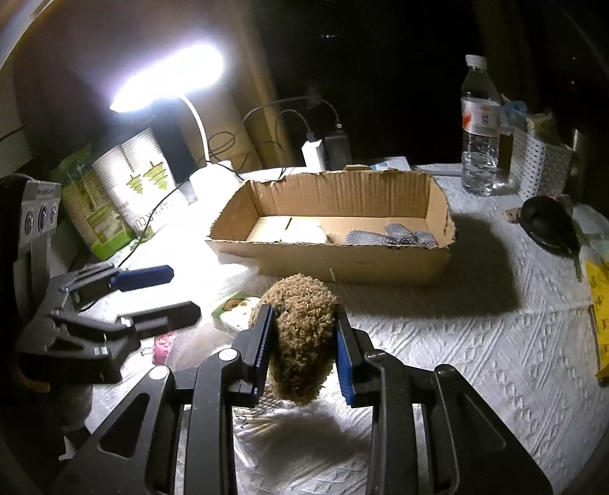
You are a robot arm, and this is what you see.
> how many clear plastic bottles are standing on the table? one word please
one
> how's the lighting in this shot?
a bright lamp at the upper left is blown out while the background stays very dark.
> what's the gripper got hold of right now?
it's holding a brown, fuzzy, rounded object between its jaws.
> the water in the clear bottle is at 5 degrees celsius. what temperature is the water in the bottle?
the water is at 5 degrees celsius.
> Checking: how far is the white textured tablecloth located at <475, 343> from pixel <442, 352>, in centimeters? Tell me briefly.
Best guess: 3.6 cm.
